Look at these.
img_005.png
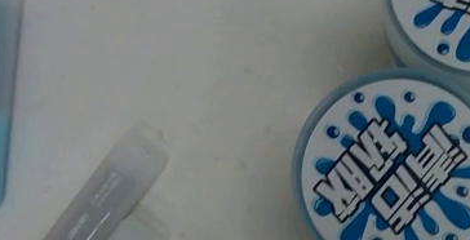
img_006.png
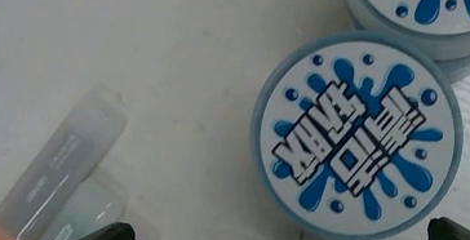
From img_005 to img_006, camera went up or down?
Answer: Down.
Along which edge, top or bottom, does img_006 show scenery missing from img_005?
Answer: Bottom.
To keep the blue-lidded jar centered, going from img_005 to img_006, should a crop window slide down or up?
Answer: Up.
